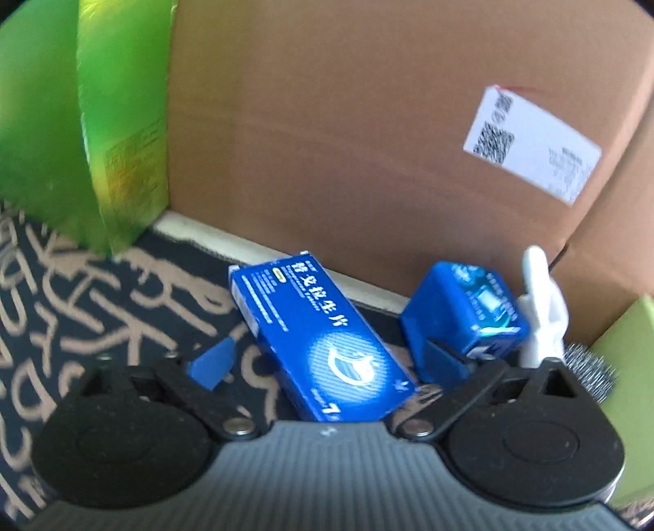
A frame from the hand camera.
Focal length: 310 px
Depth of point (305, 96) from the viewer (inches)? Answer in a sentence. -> In camera coordinates, point (305, 96) has a depth of 5.6 inches.
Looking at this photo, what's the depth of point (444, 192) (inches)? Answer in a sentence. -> The depth of point (444, 192) is 6.3 inches.
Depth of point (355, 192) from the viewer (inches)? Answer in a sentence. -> Point (355, 192) has a depth from the camera of 6.9 inches.
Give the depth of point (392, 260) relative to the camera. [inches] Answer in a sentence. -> From the look of it, point (392, 260) is 7.9 inches from the camera.
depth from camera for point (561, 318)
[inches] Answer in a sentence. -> In this image, the depth of point (561, 318) is roughly 5.9 inches.
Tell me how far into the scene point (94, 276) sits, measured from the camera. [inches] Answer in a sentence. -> Looking through the camera, point (94, 276) is about 6.1 inches away.
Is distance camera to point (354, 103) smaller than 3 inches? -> No
